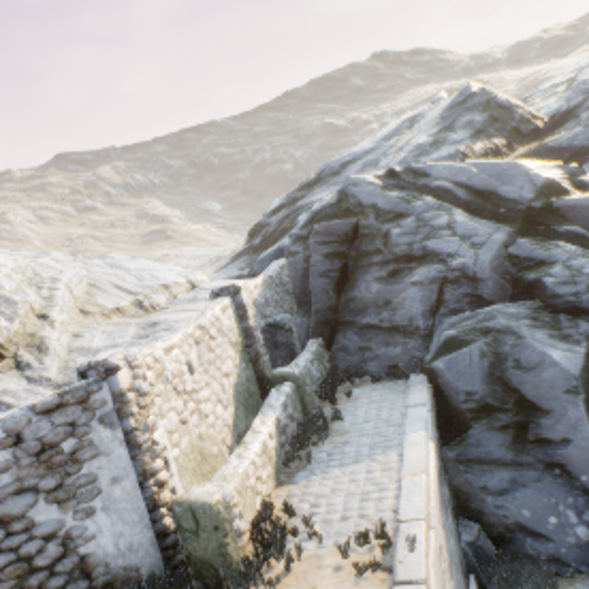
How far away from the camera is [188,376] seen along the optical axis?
444 inches

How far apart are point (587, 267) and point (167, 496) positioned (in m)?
10.5

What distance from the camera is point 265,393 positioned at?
14.8 m

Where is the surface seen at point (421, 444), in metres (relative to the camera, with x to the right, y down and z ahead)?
(1.98, 2.48, 11.60)

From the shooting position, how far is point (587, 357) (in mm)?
14201

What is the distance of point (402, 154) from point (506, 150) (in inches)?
160

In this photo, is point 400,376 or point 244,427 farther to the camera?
point 400,376

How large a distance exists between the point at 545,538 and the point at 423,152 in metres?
12.3

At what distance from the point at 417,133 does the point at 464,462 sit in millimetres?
13111

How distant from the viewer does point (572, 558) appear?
13.2 metres

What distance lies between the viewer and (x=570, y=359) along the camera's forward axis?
1394 centimetres

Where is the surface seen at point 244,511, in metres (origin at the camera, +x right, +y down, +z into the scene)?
(-0.77, 3.13, 9.77)

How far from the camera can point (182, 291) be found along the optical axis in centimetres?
2237

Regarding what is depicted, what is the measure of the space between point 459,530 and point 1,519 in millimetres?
9029

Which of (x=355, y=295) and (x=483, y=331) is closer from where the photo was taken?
(x=483, y=331)

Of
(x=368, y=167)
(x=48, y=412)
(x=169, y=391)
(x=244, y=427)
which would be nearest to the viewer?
(x=48, y=412)

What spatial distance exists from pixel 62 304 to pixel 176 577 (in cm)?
1129

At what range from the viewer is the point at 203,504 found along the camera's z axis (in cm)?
857

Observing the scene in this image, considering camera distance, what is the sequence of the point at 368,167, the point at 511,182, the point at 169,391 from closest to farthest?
the point at 169,391
the point at 511,182
the point at 368,167

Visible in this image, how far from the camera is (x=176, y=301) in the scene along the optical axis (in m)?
20.6

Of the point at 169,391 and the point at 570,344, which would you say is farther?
the point at 570,344

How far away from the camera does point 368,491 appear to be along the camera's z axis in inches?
418

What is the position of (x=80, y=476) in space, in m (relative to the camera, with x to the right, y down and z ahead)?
(-2.83, 2.41, 8.58)
